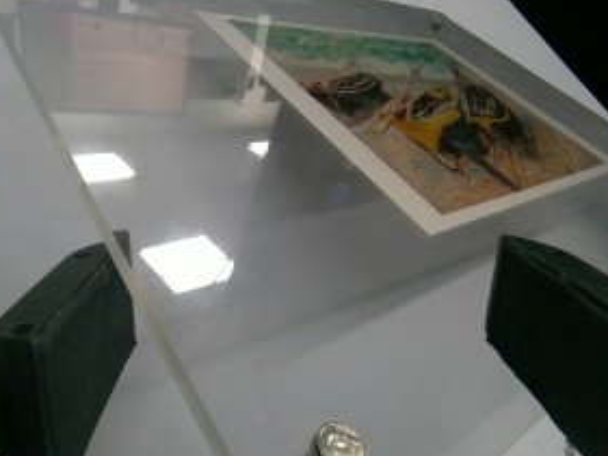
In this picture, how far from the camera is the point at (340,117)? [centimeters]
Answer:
Its depth is about 16.6 centimeters.
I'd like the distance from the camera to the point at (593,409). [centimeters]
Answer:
Roughly 7.4 centimeters.
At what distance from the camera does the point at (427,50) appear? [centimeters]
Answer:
Looks like 27.1 centimeters.
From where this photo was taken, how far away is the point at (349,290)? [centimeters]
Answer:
It's roughly 18.0 centimeters from the lens.
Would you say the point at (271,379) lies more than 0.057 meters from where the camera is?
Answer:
Yes
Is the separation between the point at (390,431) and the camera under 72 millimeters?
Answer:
No
